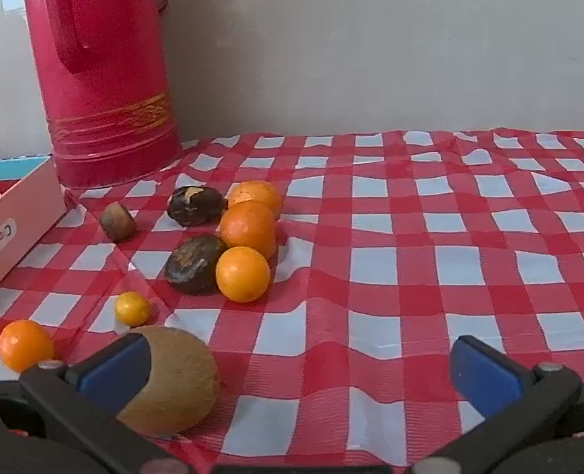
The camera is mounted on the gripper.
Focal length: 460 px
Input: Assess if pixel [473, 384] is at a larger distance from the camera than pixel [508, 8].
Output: No.
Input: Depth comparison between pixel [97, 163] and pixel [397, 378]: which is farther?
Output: Pixel [97, 163].
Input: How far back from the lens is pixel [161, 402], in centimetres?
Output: Roughly 17.4 cm.
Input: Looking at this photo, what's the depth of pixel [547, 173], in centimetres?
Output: Roughly 39.2 cm.
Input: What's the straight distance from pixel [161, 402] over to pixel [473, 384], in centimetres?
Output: Roughly 12.2 cm.
